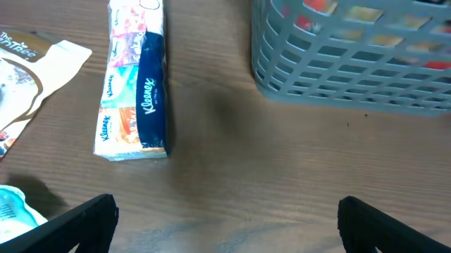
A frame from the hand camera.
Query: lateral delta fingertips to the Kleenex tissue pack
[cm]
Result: left 11.0 cm
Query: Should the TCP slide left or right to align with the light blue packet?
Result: left
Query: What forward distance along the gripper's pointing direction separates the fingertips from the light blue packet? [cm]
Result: 10.7 cm
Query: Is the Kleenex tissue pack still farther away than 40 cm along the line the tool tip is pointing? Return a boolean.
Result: false
